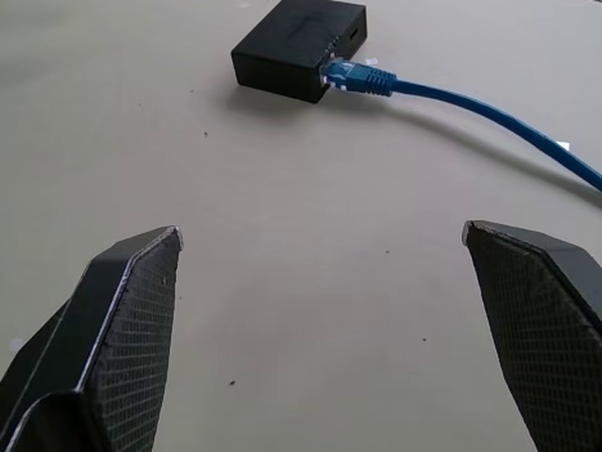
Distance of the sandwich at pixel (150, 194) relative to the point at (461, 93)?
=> I don't see a sandwich.
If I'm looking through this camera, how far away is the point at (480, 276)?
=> around 3.9 inches
